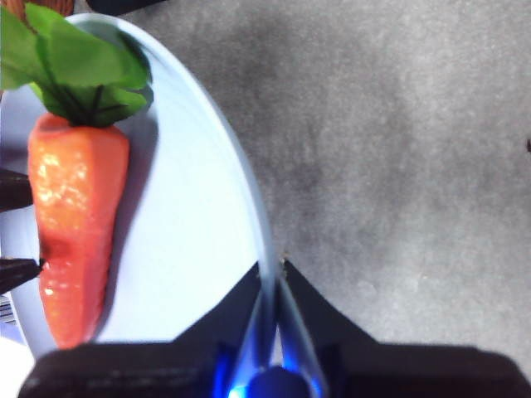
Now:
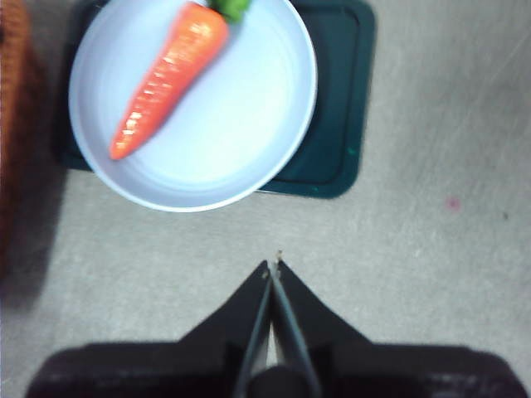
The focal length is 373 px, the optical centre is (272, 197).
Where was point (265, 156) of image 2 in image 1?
out of view
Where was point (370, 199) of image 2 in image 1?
out of view
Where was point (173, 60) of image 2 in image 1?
out of view
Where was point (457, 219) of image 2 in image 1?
out of view
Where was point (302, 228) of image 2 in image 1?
out of view
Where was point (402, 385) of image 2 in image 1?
on the gripper
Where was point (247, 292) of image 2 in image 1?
on the gripper
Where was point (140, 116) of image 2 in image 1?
out of view
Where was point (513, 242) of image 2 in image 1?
out of view
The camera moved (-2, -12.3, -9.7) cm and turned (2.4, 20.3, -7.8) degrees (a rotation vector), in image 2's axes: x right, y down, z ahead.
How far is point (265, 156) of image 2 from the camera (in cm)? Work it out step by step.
Match in image 1: out of view, so can't triangulate
Estimated depth ~ 29.2 cm
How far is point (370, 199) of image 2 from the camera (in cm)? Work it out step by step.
Match in image 1: out of view, so can't triangulate
Estimated depth ~ 29.1 cm
